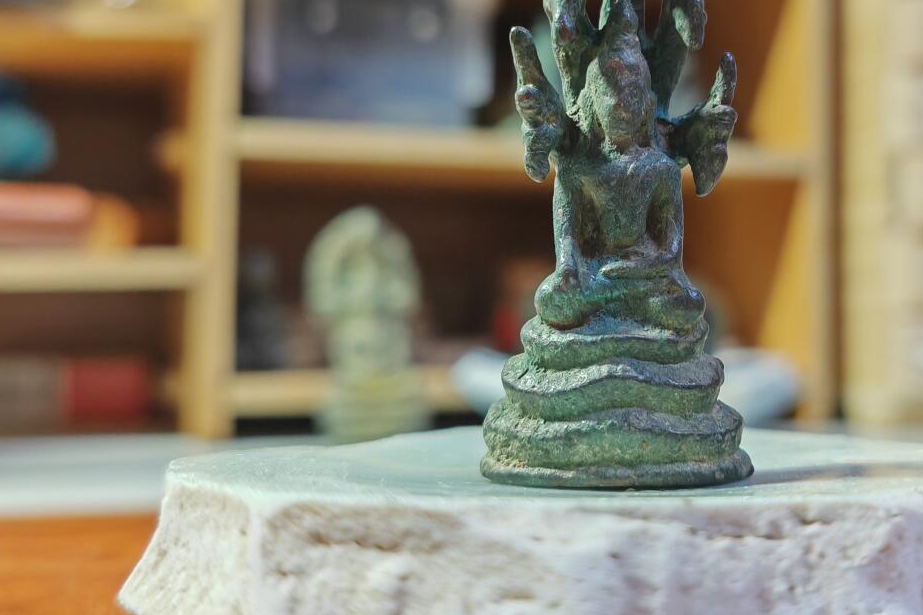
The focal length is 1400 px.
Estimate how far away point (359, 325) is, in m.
0.323
